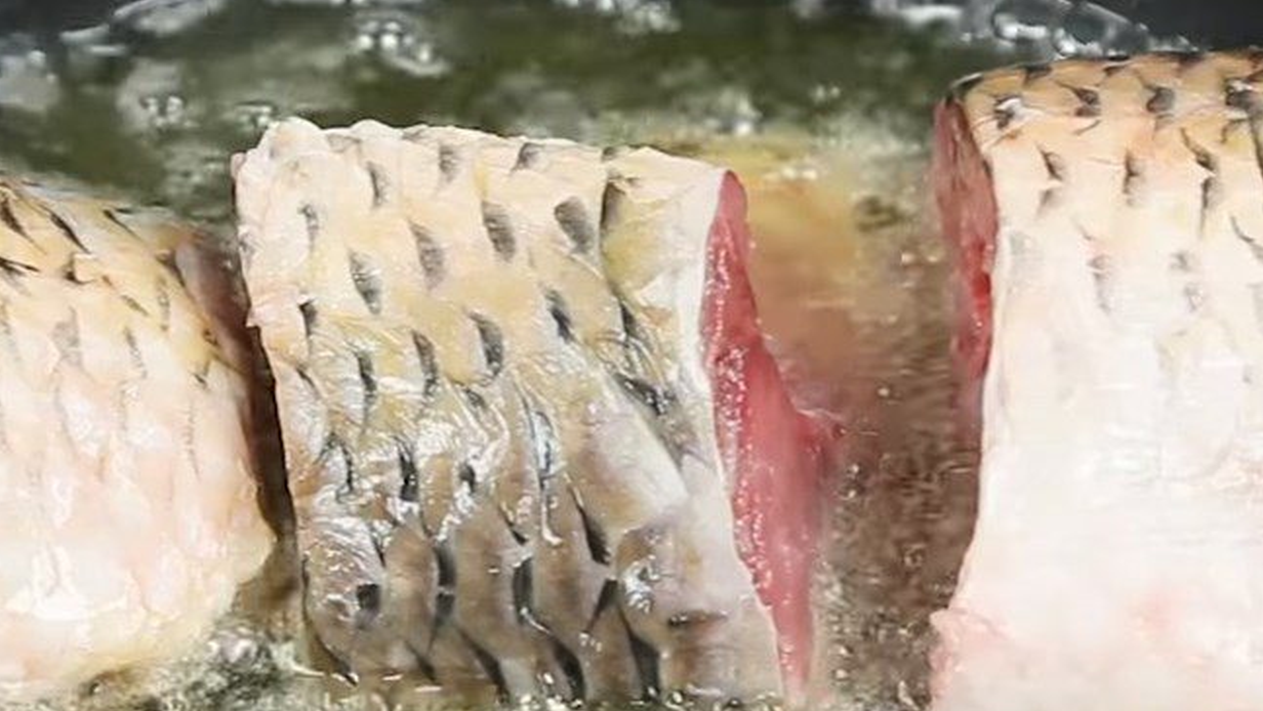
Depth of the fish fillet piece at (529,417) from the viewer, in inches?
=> 18.0 in
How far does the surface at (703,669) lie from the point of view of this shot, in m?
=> 0.466 m
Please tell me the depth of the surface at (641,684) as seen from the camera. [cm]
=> 46.7 cm
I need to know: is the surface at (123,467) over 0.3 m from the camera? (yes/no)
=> yes
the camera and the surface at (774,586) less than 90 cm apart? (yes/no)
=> yes
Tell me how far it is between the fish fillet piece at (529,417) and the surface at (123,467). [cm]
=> 5.6 cm
